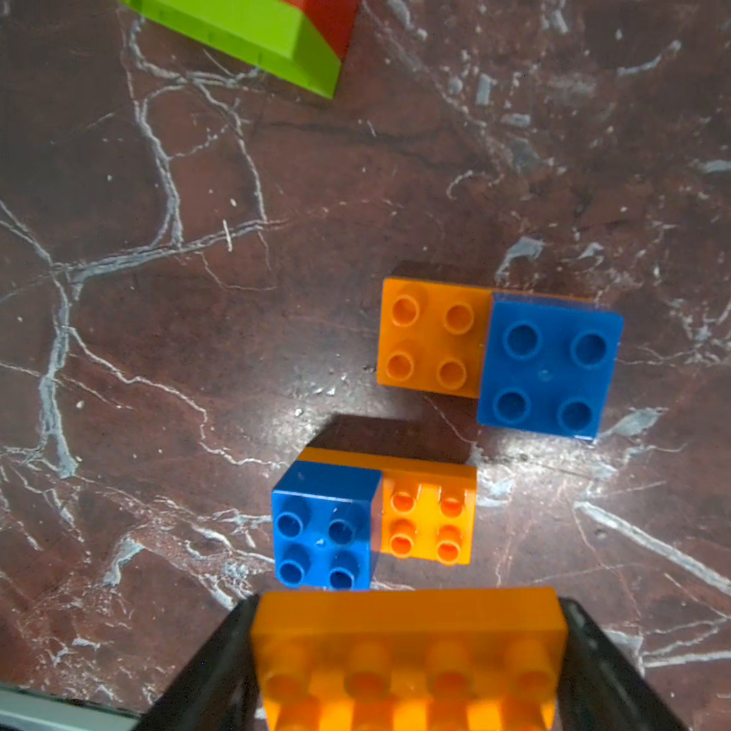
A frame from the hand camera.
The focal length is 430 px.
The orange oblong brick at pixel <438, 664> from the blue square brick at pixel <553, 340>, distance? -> I'd say 7.2 centimeters.
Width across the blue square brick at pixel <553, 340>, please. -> Something like 3.2 centimeters.
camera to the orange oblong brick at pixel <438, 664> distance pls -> Depth: 8.2 centimeters.
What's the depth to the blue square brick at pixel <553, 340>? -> Roughly 10.8 centimeters from the viewpoint.
